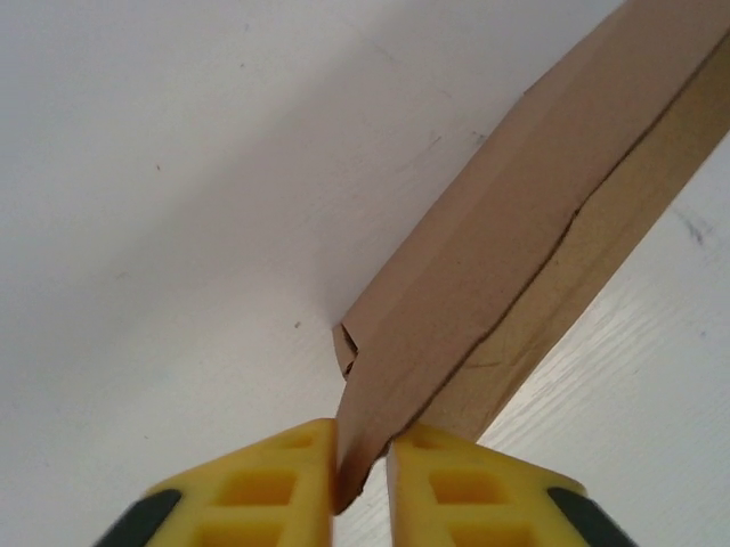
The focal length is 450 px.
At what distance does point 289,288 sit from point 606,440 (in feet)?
0.572

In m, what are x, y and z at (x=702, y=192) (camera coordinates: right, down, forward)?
(0.175, -0.042, 0.226)

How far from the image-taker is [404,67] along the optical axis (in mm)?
217

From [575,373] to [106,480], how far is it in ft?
0.756

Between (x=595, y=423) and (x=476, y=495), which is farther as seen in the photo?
(x=595, y=423)

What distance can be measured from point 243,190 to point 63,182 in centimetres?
8.3

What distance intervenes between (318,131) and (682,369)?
21.8 cm

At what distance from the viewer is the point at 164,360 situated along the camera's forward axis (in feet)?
0.684

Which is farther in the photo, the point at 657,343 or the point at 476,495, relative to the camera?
the point at 657,343

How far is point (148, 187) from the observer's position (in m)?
0.209

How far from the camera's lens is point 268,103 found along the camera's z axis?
0.212 metres

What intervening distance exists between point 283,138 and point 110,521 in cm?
19.7

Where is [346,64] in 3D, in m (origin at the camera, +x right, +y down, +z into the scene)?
(-0.007, -0.101, 0.215)

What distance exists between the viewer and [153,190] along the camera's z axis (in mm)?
209

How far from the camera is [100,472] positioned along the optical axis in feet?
0.676

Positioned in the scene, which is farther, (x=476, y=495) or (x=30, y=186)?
(x=30, y=186)

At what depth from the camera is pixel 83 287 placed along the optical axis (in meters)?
0.206

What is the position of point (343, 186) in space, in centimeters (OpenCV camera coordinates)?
(-0.8, -4.2, 21.4)

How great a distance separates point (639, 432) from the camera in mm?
223

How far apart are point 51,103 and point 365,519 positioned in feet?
0.806

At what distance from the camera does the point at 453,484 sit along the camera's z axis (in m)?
0.063
